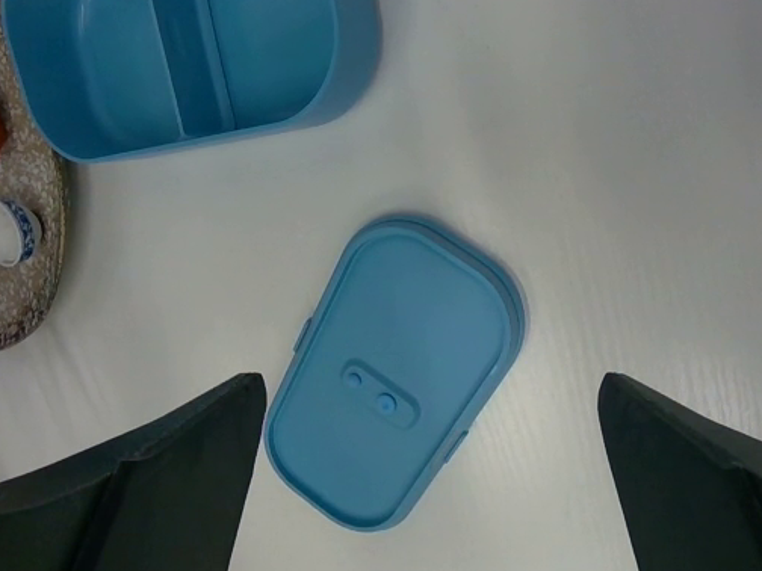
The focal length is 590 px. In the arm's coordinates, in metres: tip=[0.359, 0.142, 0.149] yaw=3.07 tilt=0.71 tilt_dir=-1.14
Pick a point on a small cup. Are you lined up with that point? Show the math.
Small cup: pixel (5, 228)
Where the gripper would land if lowered vertically: (548, 280)
Offset right in the picture ≈ -0.310 m
Offset up in the picture ≈ 0.018 m
Picture right, in the arm's axes = (cos(yaw), sin(yaw)) = (cos(3.07), sin(3.07)) = (-0.997, 0.072)
Picture up, in the arm's axes = (-sin(yaw), cos(yaw)) = (-0.072, -0.997)
Move = offset right × picture right + offset up × picture up = -0.310 × (-0.997, 0.072) + 0.018 × (-0.072, -0.997) = (0.308, -0.040) m
Target = tip + move = (0.359, 0.142) + (0.308, -0.040) = (0.667, 0.102) m
Distance to move = √(0.308² + (-0.040)²) = 0.311 m
Lined up (within 0.02 m)? 0.311 ≥ 0.02, so no
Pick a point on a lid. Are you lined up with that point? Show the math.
Lid: pixel (408, 342)
Where the gripper would land if lowered vertically: (548, 280)
Offset right in the picture ≈ -0.068 m
Offset up in the picture ≈ -0.035 m
Picture right, in the arm's axes = (cos(yaw), sin(yaw)) = (cos(3.07), sin(3.07)) = (-0.997, 0.072)
Picture up, in the arm's axes = (-sin(yaw), cos(yaw)) = (-0.072, -0.997)
Move = offset right × picture right + offset up × picture up = -0.068 × (-0.997, 0.072) + (-0.035) × (-0.072, -0.997) = (0.070, 0.030) m
Target = tip + move = (0.359, 0.142) + (0.070, 0.030) = (0.429, 0.172) m
Distance to move = √(0.070² + 0.030²) = 0.076 m
Lined up (within 0.02 m)? 0.076 ≥ 0.02, so no
